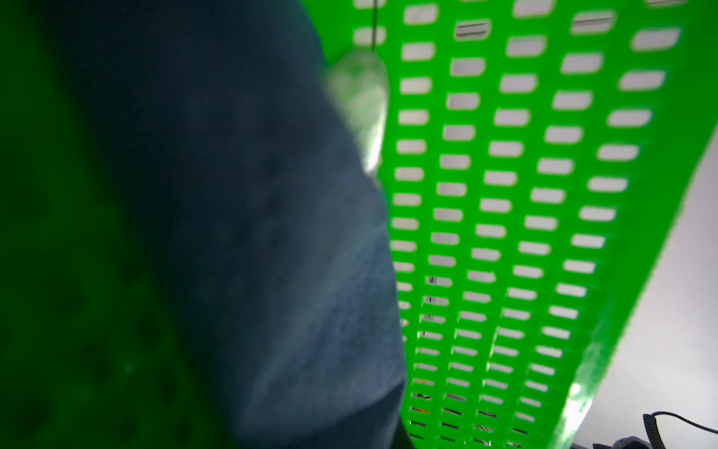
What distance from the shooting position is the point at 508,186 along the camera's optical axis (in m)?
0.094

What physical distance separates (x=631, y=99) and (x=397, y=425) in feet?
0.373

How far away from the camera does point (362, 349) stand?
0.263 ft

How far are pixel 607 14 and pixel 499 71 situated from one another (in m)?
0.029

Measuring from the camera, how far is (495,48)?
0.080m

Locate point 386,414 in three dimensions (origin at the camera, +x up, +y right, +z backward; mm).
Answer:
(-50, 9, -71)

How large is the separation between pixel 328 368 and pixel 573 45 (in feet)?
0.380

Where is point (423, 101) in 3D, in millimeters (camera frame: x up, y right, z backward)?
(40, 25, -89)

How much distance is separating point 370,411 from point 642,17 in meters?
0.127

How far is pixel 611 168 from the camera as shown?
84 millimetres

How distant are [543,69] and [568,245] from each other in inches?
2.36

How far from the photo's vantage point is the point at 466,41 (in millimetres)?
80

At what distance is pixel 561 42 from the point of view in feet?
0.248

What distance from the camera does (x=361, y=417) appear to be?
0.069 m

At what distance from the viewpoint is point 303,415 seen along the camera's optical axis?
0.225 feet

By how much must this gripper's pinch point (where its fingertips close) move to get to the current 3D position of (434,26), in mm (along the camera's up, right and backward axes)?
(109, 27, 13)

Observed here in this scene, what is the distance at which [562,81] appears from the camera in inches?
3.14

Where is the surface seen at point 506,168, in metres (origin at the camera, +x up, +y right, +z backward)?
(0.018, 0.056, -0.091)

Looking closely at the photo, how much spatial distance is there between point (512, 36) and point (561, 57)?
0.016m
